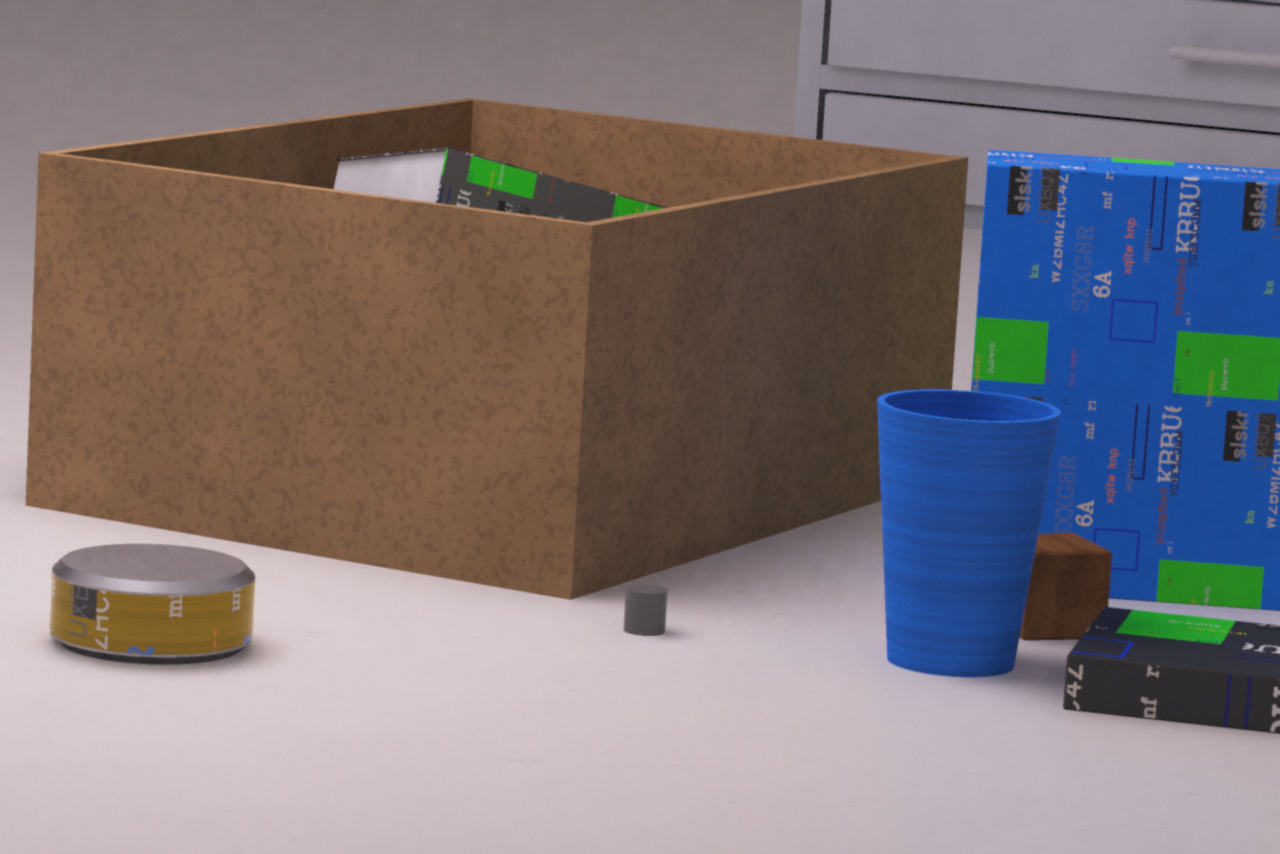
How far is the spot at pixel (492,715) from where the picture was taken, in metres? Just the number. 1.91
For this image, determine the depth of the can seen at (152,603). Use metres. Just the number. 1.96
What's the distance from my viewpoint to the spot at pixel (39,582), in metres? Just the number. 2.11
How much depth separates the cup seen at (960,524) from the spot at pixel (455,93), in metres? Just the number. 2.20
depth of the cap seen at (645,610)
Use metres. Just the number. 2.07
